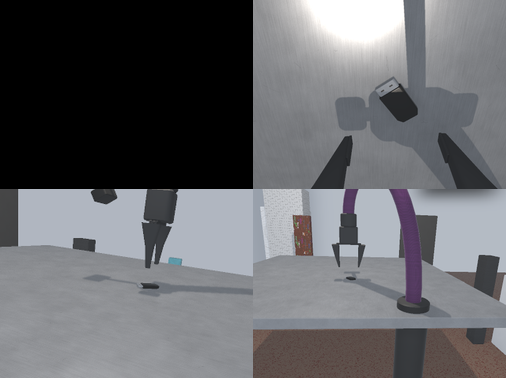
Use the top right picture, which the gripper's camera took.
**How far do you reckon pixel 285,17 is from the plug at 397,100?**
12.5 centimetres

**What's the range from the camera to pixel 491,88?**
21.0 centimetres

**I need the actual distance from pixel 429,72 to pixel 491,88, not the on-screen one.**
6.8 centimetres

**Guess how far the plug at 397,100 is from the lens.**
20.7 centimetres

